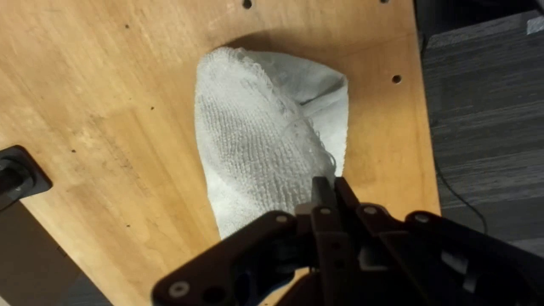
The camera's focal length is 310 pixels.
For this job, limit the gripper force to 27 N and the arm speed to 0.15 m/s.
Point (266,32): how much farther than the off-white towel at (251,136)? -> 10.8 centimeters
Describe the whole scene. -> A black gripper reaches in from the bottom of the view toward a whitish cloth on a light wooden surface. The surface has a few small dark holes in it, and a black fixture is partly visible at its left edge. Grey wood-patterned flooring and a thin dark cable can be seen to the right.
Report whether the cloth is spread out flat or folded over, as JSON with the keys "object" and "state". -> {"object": "cloth", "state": "folded over"}
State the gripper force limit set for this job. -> 27 N
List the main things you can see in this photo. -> A whitish cloth, a wooden tabletop with small holes, a black gripper, a black fixture at the left edge, a thin dark cable and a grey floor.
